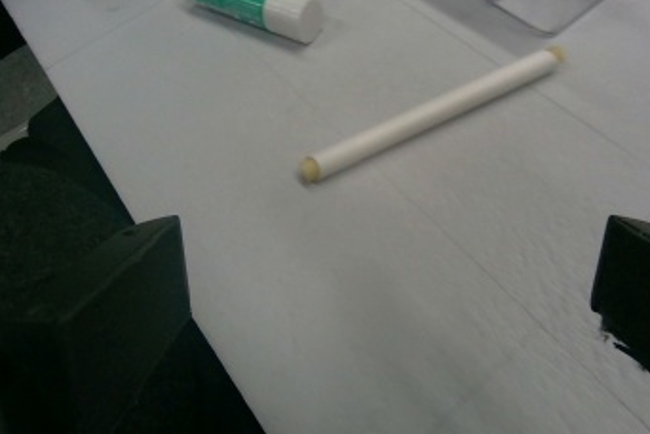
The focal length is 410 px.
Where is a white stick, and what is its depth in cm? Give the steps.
Pixel: (329, 160)
Edge pixels: (301, 174), (561, 53)
Span in the image = sqrt((561 - 301)^2 + (174 - 53)^2) = 287 px
True span ≈ 15.0 cm
Depth = focal length * true span / span in the image = 410 * 15.0 / 287 = 21.4 cm
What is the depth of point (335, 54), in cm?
24.2
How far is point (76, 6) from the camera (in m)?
0.290
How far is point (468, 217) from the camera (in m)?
0.189
